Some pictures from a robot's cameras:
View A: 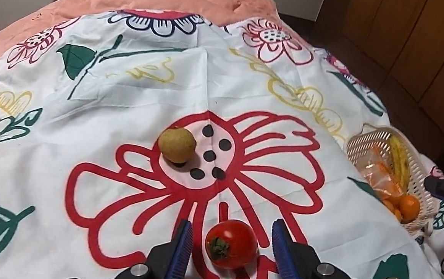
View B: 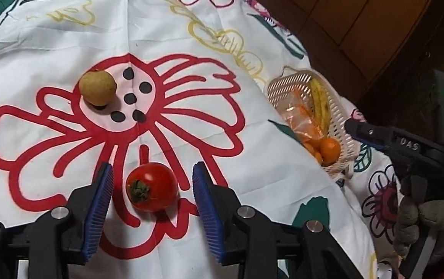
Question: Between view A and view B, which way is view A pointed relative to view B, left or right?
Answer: left

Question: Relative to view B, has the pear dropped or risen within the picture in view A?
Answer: dropped

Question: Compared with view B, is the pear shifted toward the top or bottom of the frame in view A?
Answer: bottom

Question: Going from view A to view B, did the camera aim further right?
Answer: yes

